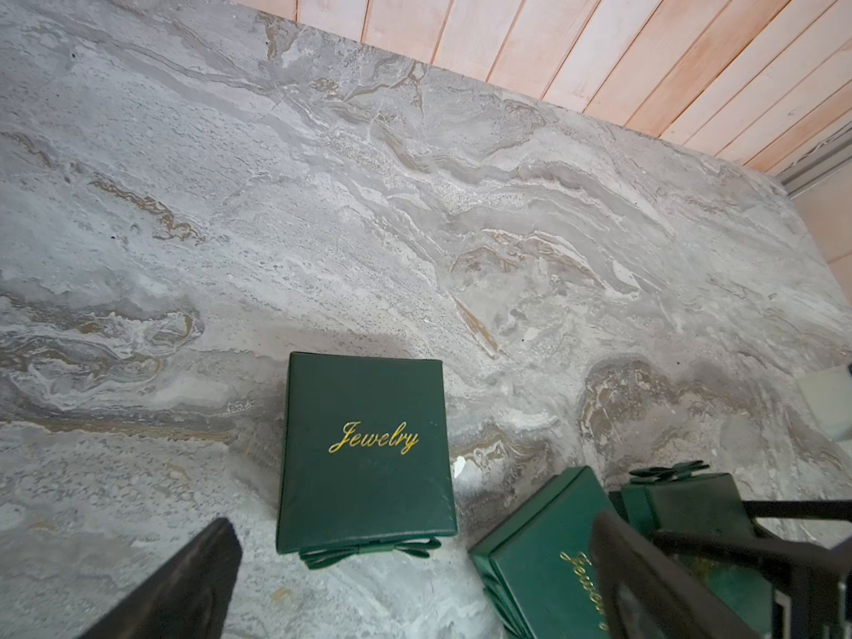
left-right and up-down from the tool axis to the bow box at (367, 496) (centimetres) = 2 to the left, then 5 down
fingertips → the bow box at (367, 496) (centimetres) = 8
